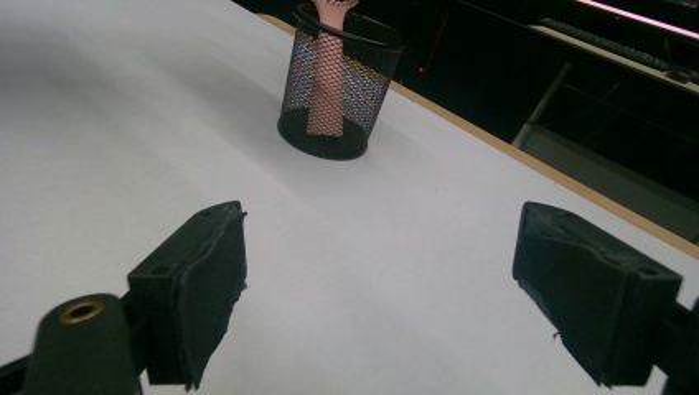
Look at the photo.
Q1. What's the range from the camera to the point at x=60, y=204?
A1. It's about 18.6 centimeters away.

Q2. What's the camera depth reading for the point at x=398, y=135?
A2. Close to 37.8 centimeters.

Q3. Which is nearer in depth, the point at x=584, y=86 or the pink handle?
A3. The pink handle is nearer the lens.

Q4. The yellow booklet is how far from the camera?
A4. There isn't a yellow booklet in this view.

